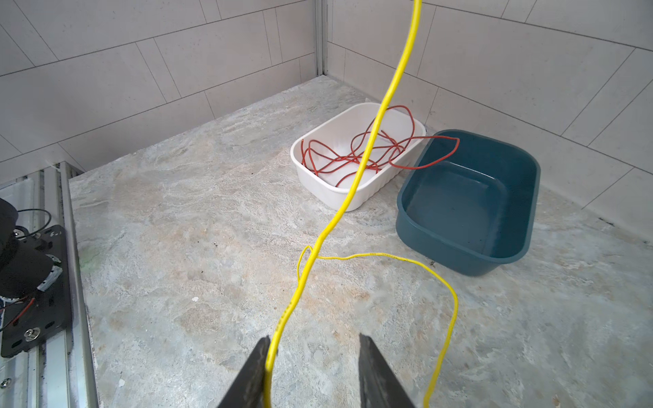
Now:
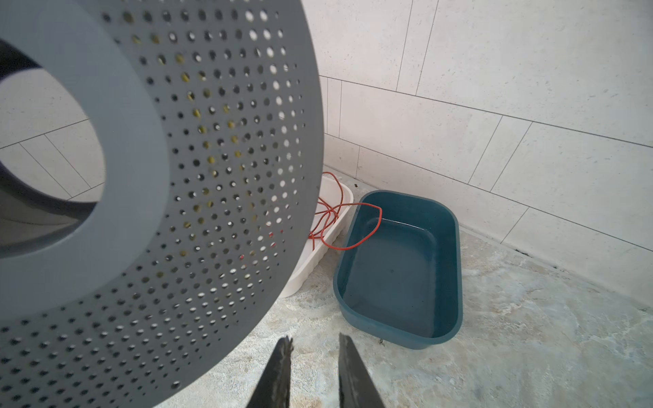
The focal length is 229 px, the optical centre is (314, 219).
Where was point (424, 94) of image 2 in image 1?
[537, 19]
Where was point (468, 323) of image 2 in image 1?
[527, 268]
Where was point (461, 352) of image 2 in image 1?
[513, 288]
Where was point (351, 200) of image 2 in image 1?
[423, 134]
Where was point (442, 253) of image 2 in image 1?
[512, 200]
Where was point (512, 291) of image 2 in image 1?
[584, 251]
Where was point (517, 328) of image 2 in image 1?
[582, 283]
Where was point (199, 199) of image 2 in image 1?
moved
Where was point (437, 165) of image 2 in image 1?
[528, 112]
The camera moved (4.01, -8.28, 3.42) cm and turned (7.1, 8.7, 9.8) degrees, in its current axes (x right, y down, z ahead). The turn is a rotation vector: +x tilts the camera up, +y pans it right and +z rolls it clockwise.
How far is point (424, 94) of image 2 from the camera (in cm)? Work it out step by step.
Same point in image 1: (537, 19)
Lens distortion: small, but non-square pixels can throw off triangulation
Depth ≈ 40.1 cm
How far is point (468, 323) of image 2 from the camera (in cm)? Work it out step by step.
Same point in image 1: (527, 268)
Lens distortion: small, but non-square pixels can throw off triangulation
Depth ≈ 33.6 cm
